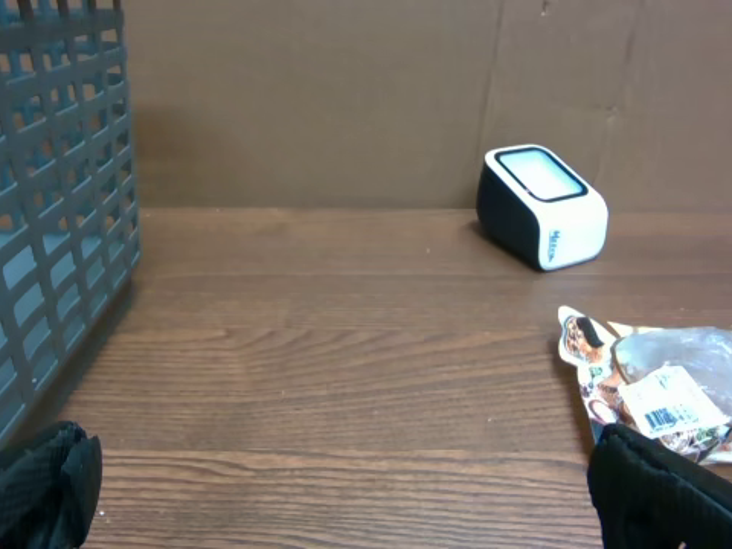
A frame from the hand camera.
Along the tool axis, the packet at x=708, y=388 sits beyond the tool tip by 6.4 in.
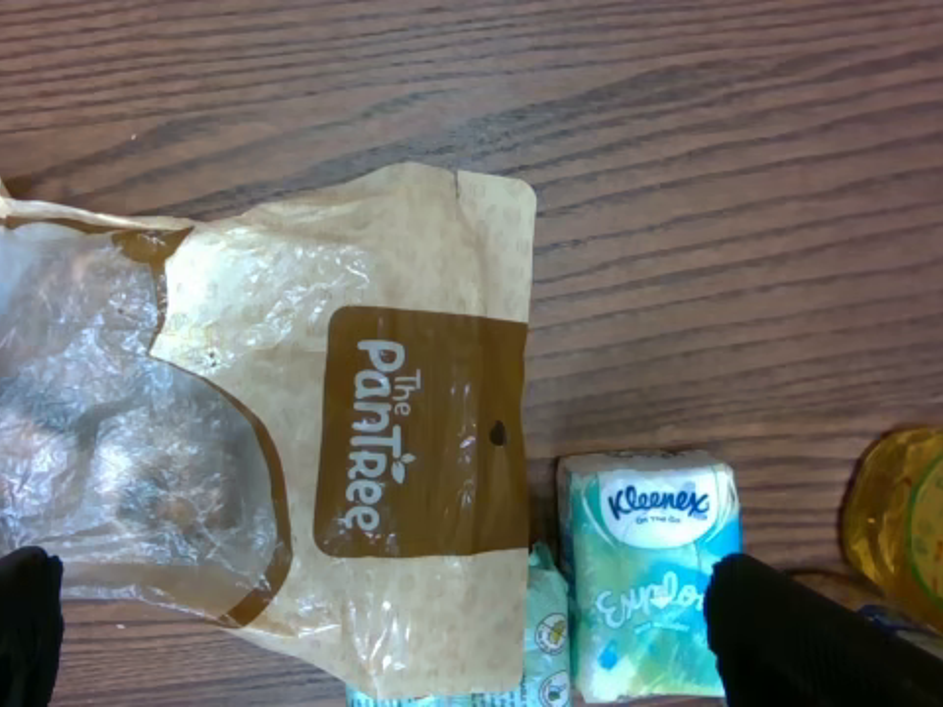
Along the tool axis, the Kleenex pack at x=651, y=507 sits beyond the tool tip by 3.3 in.
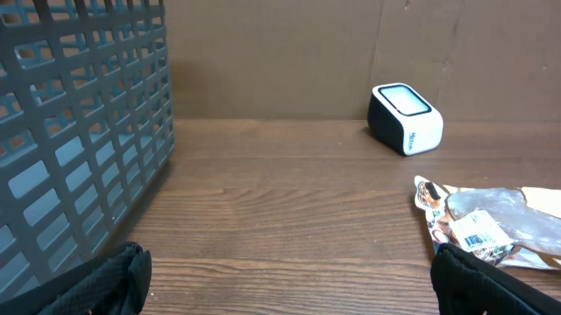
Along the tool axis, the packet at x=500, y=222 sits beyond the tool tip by 6.4 in.
